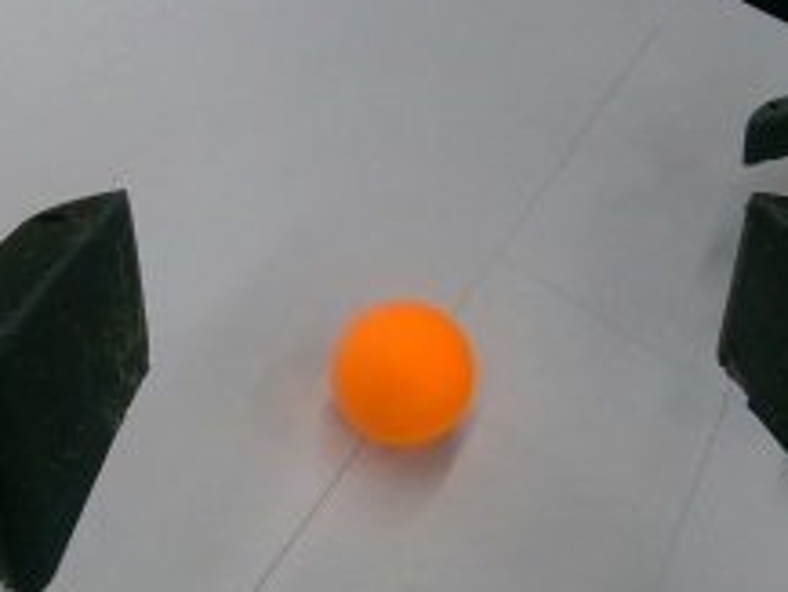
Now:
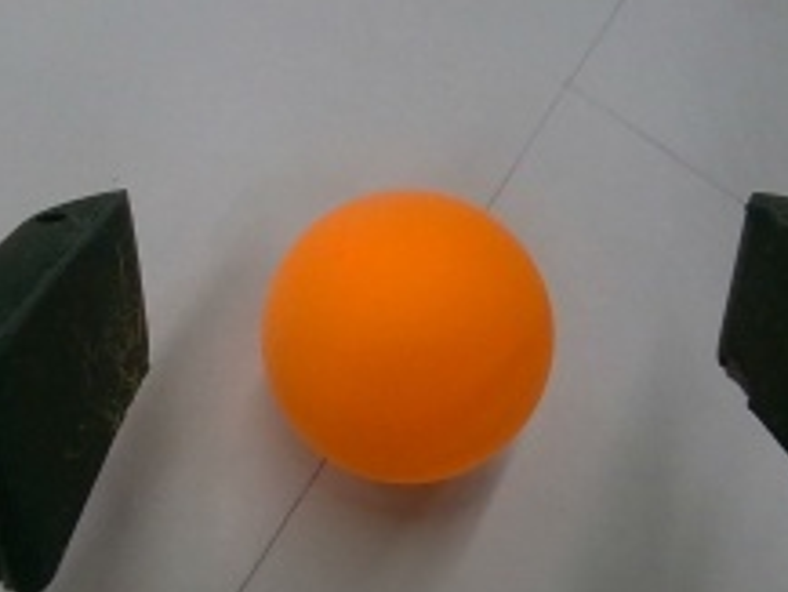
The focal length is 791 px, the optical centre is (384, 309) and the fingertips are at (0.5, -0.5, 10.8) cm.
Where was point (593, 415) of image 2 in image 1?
[529, 446]
